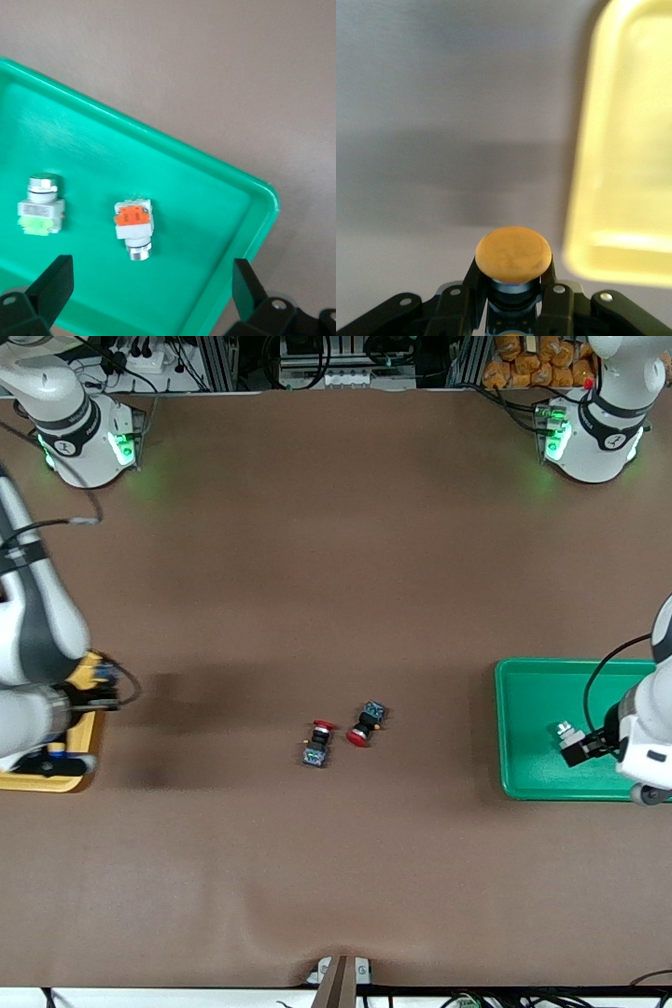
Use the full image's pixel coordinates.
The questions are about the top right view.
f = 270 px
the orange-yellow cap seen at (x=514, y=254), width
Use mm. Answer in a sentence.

Measured across, the orange-yellow cap seen at (x=514, y=254) comes to 37 mm.

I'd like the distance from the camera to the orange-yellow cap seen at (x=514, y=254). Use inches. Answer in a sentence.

In this image, the depth of the orange-yellow cap seen at (x=514, y=254) is roughly 5.1 in.

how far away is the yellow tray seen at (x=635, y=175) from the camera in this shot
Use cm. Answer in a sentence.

The distance between the lens and the yellow tray seen at (x=635, y=175) is 23.9 cm.

